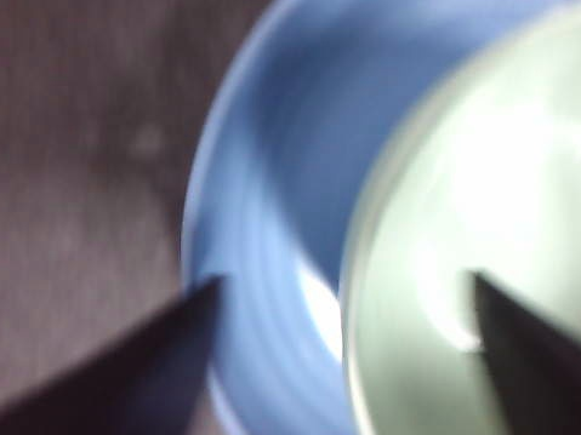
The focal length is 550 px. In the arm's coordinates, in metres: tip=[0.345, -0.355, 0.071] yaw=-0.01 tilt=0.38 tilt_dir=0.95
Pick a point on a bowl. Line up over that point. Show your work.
Bowl: pixel (558, 228)
Where the gripper would land: (353, 286)
Offset right in the image ≈ 0.078 m
Offset up in the image ≈ 0.003 m
Image right, in the arm's axes = (cos(yaw), sin(yaw)) = (cos(-0.01), sin(-0.01)) = (1.000, -0.010)
Image up, in the arm's axes = (-sin(yaw), cos(yaw)) = (0.010, 1.000)
Move = offset right × image right + offset up × image up = 0.078 × (1.000, -0.010) + 0.003 × (0.010, 1.000) = (0.078, 0.002) m
Target = tip + move = (0.345, -0.355) + (0.078, 0.002) = (0.423, -0.353) m
Distance to move = √(0.078² + 0.002²) = 0.078 m
Already lined up (within 0.02 m)? 0.078 ≥ 0.02, so no
